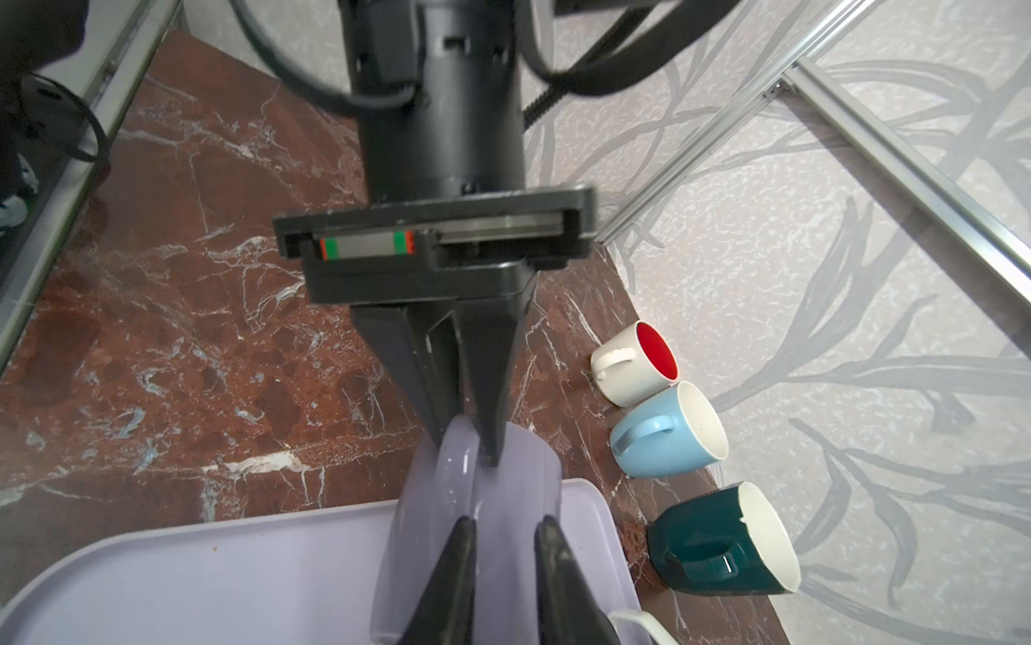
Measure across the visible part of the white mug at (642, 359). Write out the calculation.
Real size ≈ 11.4 cm
Endpoints: (597, 387), (667, 345)
Size in the image = √((667 - 597)² + (387 - 345)²) = 82 px
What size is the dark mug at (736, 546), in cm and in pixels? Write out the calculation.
Real size ≈ 12.7 cm
Endpoints: (658, 572), (785, 531)
Size in the image = √((785 - 658)² + (572 - 531)²) = 133 px
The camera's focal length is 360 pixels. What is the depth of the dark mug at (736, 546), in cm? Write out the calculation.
Distance from the camera = focal length × real size / size in the image = 360 × 12.7 / 133 = 34.4 cm
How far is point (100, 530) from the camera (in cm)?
16.8
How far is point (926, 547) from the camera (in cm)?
42.1
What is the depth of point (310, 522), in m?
0.214
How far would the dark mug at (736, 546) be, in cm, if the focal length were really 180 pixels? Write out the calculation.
Distance from the camera = focal length × real size / size in the image = 180 × 12.7 / 133 = 17.2 cm
